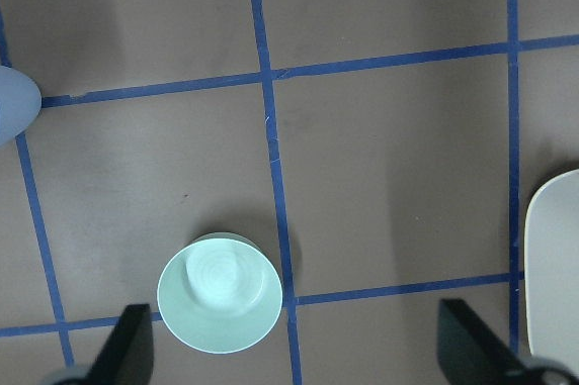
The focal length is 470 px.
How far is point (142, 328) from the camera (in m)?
0.133
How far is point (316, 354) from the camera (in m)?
0.510
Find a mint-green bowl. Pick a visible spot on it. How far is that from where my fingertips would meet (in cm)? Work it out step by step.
Where the fingertips would meet: at (292, 314), depth: about 16.0 cm
Mint-green bowl: at (220, 288), depth: about 49.4 cm
Ahead = object depth - fingertip depth = 49.4 - 16.0 = 33.4 cm
Right of the fingertips: about -5.4 cm
Down from the fingertips: about 9.8 cm
Straight-line distance = sqrt(ahead^2 + right^2 + down^2) = sqrt(33.4^2 + (-5.4)^2 + 9.8^2) = 35.2 cm
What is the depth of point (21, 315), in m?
0.499
